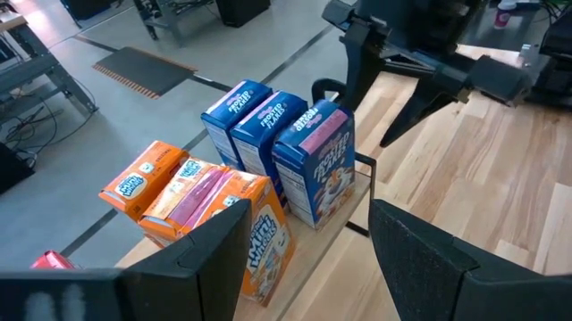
Q1. how far sideways is the blue box @ (251, 93) from the tool tip
A1. left 0.049 m

Q2. Horizontal alignment with the orange box @ (130, 193) requires moving which way, left or right?
A2. left

Q3. How far ahead, along the approach direction, is the blue box @ (251, 93) from the gripper fingers?
A3. 0.216 m

Q4. How far away from the viewer does the orange box @ (130, 193) sit?
A4. 0.237 m

